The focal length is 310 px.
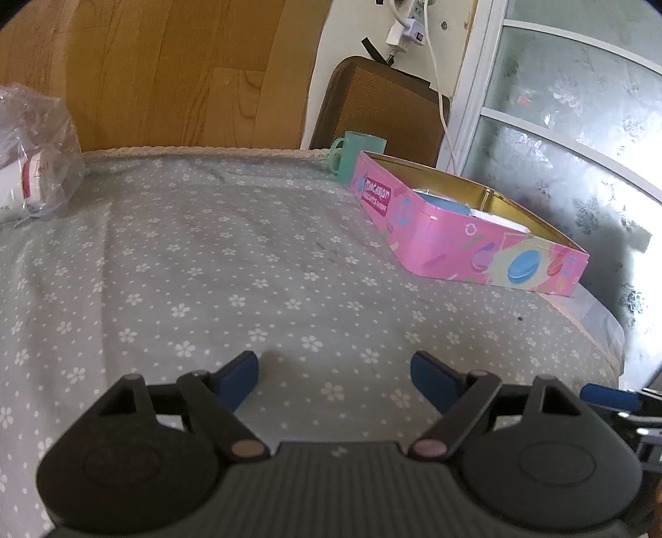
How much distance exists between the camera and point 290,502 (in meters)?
0.04

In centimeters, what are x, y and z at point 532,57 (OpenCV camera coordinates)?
(44.8, -51.5, 46.0)

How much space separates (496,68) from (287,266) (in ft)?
2.38

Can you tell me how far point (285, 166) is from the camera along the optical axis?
500 mm

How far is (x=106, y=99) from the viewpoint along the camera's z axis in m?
0.28

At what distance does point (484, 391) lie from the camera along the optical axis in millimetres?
85

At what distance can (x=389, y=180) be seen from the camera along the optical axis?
34.5 cm

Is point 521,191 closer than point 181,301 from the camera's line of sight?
No

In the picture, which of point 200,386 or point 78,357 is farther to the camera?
point 78,357

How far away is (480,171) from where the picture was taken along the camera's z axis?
0.66 meters

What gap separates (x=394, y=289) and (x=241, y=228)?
161 millimetres

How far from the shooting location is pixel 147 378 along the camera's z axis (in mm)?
127

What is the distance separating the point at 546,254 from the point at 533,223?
0.20 meters

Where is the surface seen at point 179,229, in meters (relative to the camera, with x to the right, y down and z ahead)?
(-0.153, -0.049, 0.266)

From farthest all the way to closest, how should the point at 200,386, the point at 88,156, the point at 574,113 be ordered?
the point at 574,113 > the point at 88,156 > the point at 200,386

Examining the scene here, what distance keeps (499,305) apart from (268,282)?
0.22 m

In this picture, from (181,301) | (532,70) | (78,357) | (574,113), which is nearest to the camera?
(78,357)

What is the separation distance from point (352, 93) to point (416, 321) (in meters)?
0.45

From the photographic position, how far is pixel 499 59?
0.53 m

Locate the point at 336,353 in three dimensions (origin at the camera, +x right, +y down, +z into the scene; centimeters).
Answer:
(-0.1, 4.3, 18.0)

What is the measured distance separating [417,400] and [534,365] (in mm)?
129

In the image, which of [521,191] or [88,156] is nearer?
[88,156]

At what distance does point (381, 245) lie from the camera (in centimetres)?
32.7
